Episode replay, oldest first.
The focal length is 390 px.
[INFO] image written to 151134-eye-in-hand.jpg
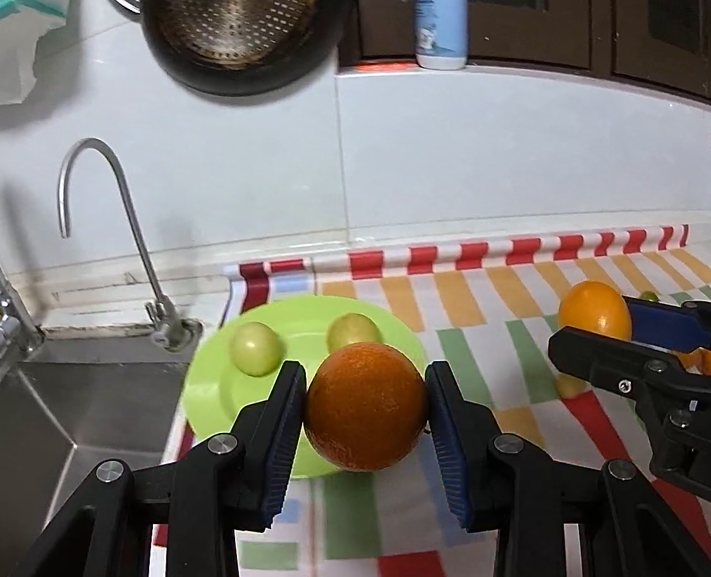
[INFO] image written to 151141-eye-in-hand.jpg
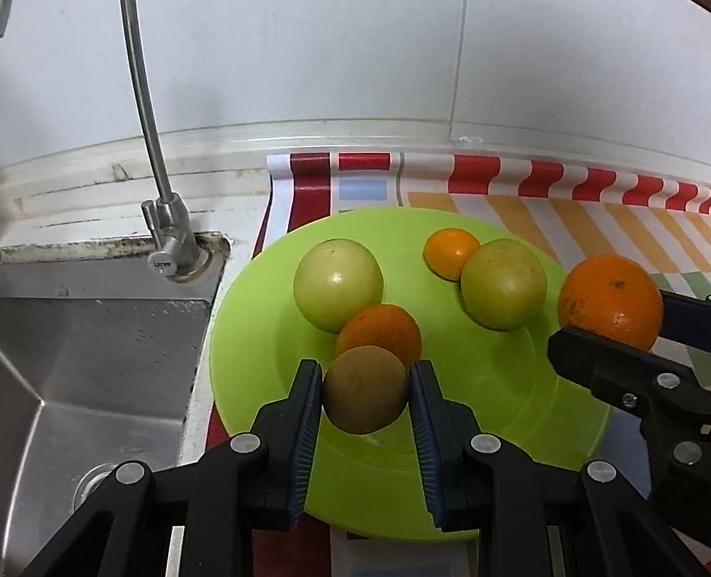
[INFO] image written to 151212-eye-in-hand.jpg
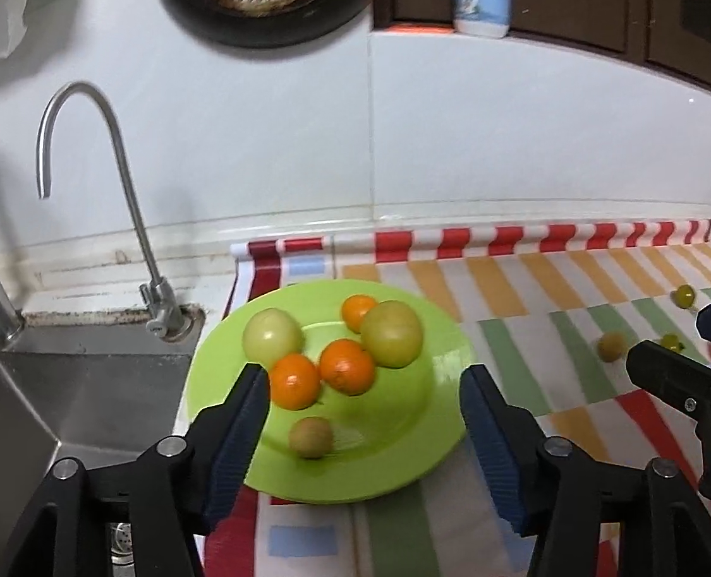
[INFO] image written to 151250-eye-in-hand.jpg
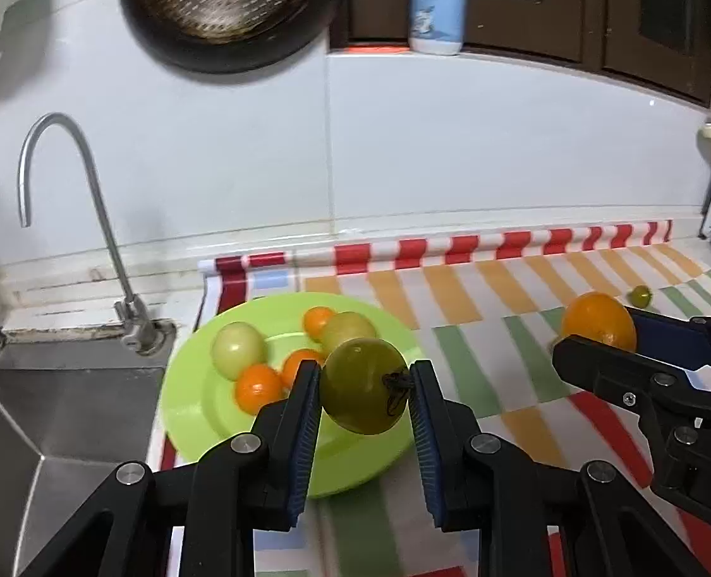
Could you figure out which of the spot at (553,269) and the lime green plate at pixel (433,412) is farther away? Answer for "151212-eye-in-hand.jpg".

spot at (553,269)

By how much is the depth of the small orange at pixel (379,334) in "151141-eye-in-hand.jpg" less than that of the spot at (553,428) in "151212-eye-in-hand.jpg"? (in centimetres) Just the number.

7.6

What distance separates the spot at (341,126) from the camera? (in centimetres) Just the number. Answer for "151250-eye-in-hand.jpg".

38.1

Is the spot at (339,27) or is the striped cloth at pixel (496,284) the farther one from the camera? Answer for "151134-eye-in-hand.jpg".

striped cloth at pixel (496,284)

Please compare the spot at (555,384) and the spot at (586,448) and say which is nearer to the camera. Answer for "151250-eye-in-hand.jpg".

spot at (586,448)

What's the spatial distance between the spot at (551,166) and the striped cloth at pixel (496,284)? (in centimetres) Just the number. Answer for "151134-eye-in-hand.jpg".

17.5

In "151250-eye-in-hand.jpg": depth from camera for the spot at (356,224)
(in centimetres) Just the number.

45.1

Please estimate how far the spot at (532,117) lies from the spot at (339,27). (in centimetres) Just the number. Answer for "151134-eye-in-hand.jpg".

25.3

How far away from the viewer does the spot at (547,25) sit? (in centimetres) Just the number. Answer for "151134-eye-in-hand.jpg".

39.4

